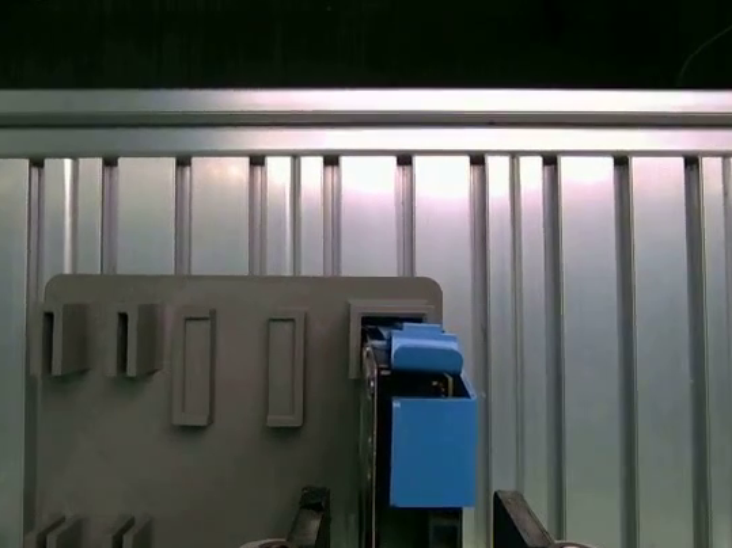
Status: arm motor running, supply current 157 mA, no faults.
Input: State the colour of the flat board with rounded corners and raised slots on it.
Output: The board is grey.
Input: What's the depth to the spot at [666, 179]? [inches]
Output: 11.5 inches
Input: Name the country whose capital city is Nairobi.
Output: Kenya
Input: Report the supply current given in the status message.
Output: 157 mA
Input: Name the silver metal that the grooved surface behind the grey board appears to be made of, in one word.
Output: Aluminium
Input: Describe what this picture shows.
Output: A grey board with raised slots lies on a grooved silver metal surface, with a blue and black device at one of its slots and two dark gripper fingers at the bottom edge.
